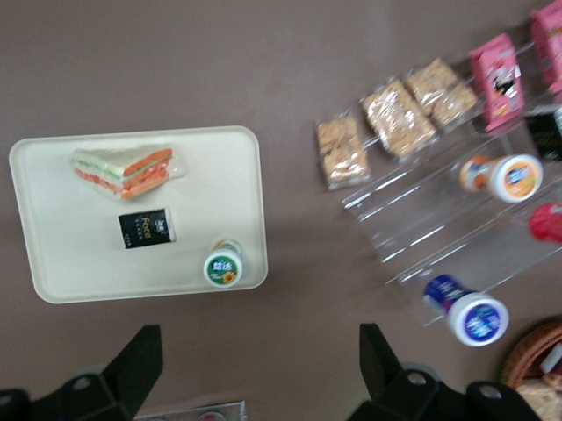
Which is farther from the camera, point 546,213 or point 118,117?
point 118,117

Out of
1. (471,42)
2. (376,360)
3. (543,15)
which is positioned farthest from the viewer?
(471,42)

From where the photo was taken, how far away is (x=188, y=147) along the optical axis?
53.3 centimetres

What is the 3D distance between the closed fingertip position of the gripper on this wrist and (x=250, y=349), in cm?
48.3

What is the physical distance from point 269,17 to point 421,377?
54.2 cm

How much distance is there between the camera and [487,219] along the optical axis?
22.90 inches

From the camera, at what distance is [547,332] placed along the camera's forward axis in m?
0.592

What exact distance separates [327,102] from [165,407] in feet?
1.973

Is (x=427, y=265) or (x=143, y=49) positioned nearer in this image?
(x=143, y=49)

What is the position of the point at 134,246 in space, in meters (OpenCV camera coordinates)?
(-0.235, 0.056, 0.527)

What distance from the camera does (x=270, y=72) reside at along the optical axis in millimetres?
523

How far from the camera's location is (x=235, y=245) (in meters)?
0.550

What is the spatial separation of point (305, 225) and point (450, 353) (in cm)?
36.6

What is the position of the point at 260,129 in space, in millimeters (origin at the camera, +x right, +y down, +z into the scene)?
(-39, -130, 537)

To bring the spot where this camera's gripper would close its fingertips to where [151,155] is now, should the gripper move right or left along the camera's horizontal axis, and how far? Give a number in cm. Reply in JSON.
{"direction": "left", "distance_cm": 18.2}

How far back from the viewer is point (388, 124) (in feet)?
1.684

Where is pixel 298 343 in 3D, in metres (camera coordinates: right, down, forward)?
(0.023, 0.236, 0.599)

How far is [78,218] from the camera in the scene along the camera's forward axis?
1.774ft

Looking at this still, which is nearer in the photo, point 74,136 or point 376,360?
point 376,360

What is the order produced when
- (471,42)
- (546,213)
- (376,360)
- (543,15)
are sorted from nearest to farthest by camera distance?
(376,360) → (546,213) → (543,15) → (471,42)

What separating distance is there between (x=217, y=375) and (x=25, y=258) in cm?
37.6

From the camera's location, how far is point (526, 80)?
0.544m

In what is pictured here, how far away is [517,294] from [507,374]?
15.1 centimetres

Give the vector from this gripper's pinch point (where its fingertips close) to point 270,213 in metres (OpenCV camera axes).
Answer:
(-0.013, -0.049, 0.405)

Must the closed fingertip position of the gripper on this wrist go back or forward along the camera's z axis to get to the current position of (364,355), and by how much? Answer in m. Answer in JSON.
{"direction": "back", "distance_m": 0.026}

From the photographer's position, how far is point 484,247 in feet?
1.934

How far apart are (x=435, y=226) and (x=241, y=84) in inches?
15.69
